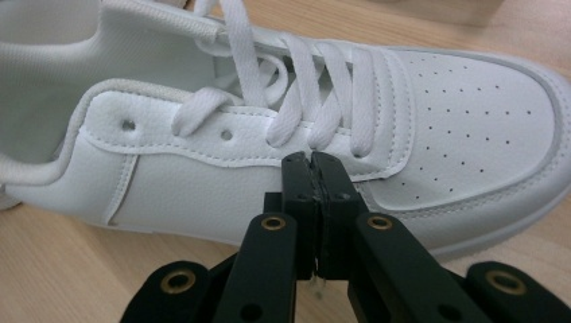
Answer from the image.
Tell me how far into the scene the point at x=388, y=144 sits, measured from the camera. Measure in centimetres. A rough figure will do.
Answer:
Maybe 12 centimetres.
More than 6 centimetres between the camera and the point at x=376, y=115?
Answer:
yes
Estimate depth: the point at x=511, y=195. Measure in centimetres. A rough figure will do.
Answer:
Somewhere near 11 centimetres.
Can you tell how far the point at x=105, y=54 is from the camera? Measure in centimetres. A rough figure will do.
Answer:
Its depth is about 12 centimetres.
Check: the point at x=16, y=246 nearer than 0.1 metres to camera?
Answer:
no
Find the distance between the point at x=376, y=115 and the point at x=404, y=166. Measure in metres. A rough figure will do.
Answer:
It comes to 0.02 metres.
